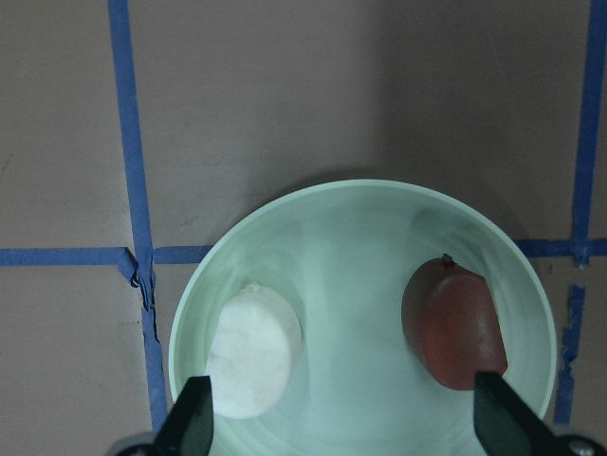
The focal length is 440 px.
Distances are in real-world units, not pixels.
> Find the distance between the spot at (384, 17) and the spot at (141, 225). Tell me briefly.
roughly 17 cm
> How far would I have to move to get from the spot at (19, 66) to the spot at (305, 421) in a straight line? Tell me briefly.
Approximately 25 cm.
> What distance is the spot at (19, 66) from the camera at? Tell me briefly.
22 cm.
